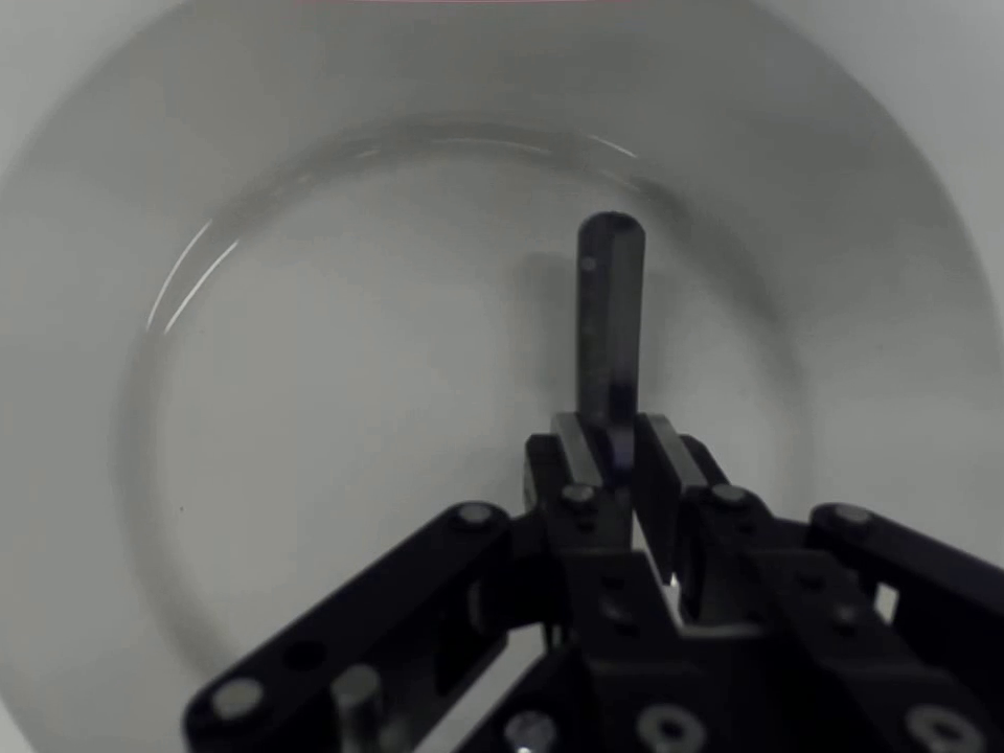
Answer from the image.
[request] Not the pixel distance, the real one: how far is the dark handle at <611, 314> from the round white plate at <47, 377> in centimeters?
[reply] 14 cm
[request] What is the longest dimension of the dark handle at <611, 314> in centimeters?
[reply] 5 cm
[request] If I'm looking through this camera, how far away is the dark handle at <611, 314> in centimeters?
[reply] 17 cm
